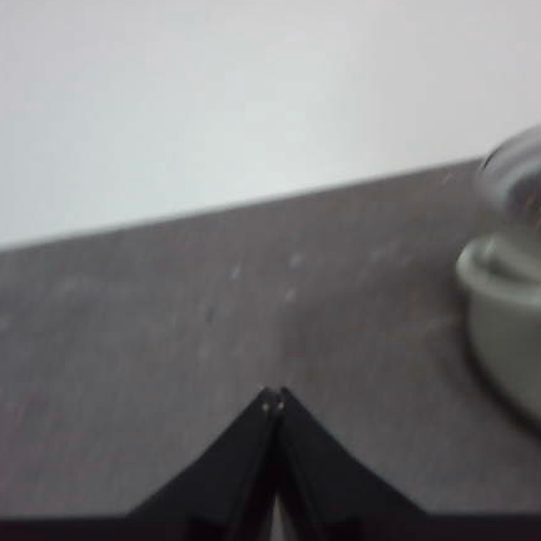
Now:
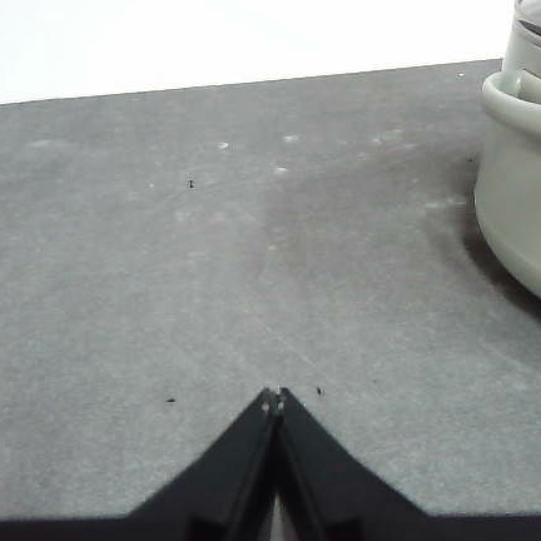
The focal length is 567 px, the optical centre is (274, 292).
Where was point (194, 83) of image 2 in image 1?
[203, 206]
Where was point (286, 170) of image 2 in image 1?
[295, 296]
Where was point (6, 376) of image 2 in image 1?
hidden
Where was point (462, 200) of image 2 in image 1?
[459, 319]
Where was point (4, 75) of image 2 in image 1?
[30, 216]
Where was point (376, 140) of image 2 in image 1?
[374, 258]
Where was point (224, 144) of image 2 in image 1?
[236, 272]
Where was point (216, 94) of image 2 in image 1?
[223, 217]
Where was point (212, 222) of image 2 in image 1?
[232, 357]
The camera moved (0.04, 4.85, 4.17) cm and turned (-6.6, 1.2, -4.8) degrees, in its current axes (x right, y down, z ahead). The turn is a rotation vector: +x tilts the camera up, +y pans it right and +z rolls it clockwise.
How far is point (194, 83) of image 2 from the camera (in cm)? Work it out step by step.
Same point in image 1: (203, 206)
Lens distortion: small
Corrected for the turn = (203, 206) rotated by (6.6, -1.2, 4.8) degrees = (199, 131)
Shift in y = 131 − 83 = 48 px
Pixels from centre = 131 − 292 = -161 px
Depth = (focal length × move down − pixels from centre × move ahead) / shift = (567 × 4.85 − (-161) × 4.17) / 48 = (2749.95 − (-671.37)) / 48 = 3421.32 / 48 = 71.3 cm
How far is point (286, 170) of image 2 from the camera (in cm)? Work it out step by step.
Same point in image 1: (295, 296)
Lens distortion: small
Corrected for the turn = (295, 296) rotated by (6.6, -1.2, 4.8) degrees = (286, 232)
Shift in y = 232 − 170 = 62 px
Pixels from centre = 232 − 292 = -60 px
Depth = (focal length × move down − pixels from centre × move ahead) / shift = (567 × 4.85 − (-60) × 4.17) / 62 = (2749.95 − (-250.2)) / 62 = 3000.15 / 62 = 48.4 cm
